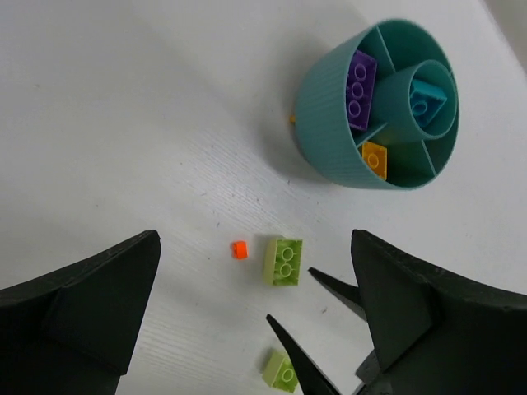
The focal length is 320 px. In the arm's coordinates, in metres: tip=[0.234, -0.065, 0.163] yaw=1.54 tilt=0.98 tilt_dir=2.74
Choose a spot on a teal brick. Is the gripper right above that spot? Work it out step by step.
Teal brick: at (426, 102)
Spot straight below the gripper: (175, 219)
Offset right in the image ≈ 0.191 m
Offset up in the image ≈ 0.102 m
Image right, in the arm's axes = (cos(yaw), sin(yaw)) = (cos(1.54), sin(1.54)) = (0.031, 1.000)
Image up, in the arm's axes = (-sin(yaw), cos(yaw)) = (-1.000, 0.031)
Move = offset right * image right + offset up * image up = 0.191 * (0.031, 1.000) + 0.102 * (-1.000, 0.031) = (-0.096, 0.194) m
New position = tip + move = (0.234, -0.065) + (-0.096, 0.194) = (0.138, 0.129) m
Distance to move = sqrt((-0.096)^2 + 0.194^2) = 0.216 m
Lined up (within 0.02 m)? 0.216 >= 0.02, so no
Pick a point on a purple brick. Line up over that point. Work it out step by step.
Purple brick: at (360, 90)
Spot straight below the gripper: (175, 219)
Offset right in the image ≈ 0.137 m
Offset up in the image ≈ 0.111 m
Image right, in the arm's axes = (cos(yaw), sin(yaw)) = (cos(1.54), sin(1.54)) = (0.031, 1.000)
Image up, in the arm's axes = (-sin(yaw), cos(yaw)) = (-1.000, 0.031)
Move = offset right * image right + offset up * image up = 0.137 * (0.031, 1.000) + 0.111 * (-1.000, 0.031) = (-0.107, 0.140) m
New position = tip + move = (0.234, -0.065) + (-0.107, 0.140) = (0.127, 0.075) m
Distance to move = sqrt((-0.107)^2 + 0.140^2) = 0.176 m
Already lined up (within 0.02 m)? 0.176 >= 0.02, so no
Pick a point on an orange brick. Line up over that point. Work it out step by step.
Orange brick: at (375, 159)
Spot straight below the gripper: (175, 219)
Offset right in the image ≈ 0.167 m
Offset up in the image ≈ 0.055 m
Image right, in the arm's axes = (cos(yaw), sin(yaw)) = (cos(1.54), sin(1.54)) = (0.031, 1.000)
Image up, in the arm's axes = (-sin(yaw), cos(yaw)) = (-1.000, 0.031)
Move = offset right * image right + offset up * image up = 0.167 * (0.031, 1.000) + 0.055 * (-1.000, 0.031) = (-0.050, 0.169) m
New position = tip + move = (0.234, -0.065) + (-0.050, 0.169) = (0.184, 0.104) m
Distance to move = sqrt((-0.050)^2 + 0.169^2) = 0.176 m
Already lined up (within 0.02 m)? 0.176 >= 0.02, so no
